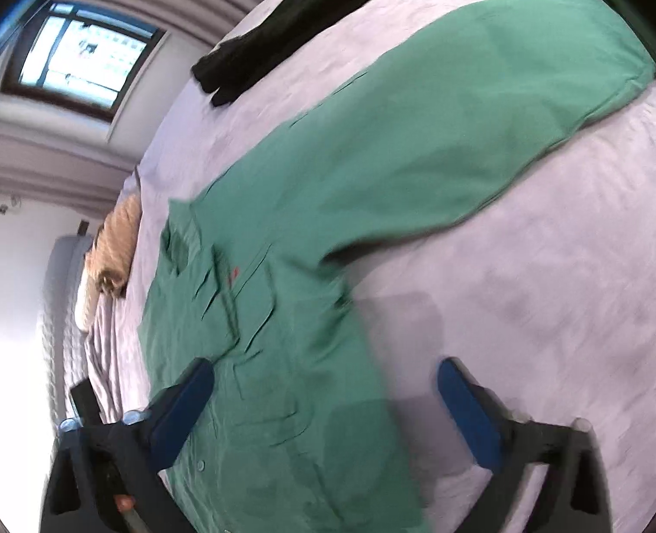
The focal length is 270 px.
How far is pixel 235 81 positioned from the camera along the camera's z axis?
0.412 meters

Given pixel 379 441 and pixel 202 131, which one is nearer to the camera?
pixel 379 441

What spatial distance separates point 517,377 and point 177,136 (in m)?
0.948

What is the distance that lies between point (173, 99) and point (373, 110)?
189.3cm

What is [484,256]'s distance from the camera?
0.128 m

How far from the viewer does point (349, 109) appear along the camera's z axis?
203 millimetres

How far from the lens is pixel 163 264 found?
16.72 inches

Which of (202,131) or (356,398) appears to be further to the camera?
(202,131)

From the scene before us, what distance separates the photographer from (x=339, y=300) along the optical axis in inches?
6.78

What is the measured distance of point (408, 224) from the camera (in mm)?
154

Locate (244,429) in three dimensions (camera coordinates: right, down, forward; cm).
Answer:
(-8.1, 15.7, 21.5)

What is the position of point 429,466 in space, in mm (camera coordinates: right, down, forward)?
(59, 113, 113)

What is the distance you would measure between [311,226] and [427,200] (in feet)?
0.303

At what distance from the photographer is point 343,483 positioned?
0.134 m

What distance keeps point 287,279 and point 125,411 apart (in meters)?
0.952

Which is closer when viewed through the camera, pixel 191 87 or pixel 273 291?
pixel 273 291

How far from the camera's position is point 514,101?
0.114 metres
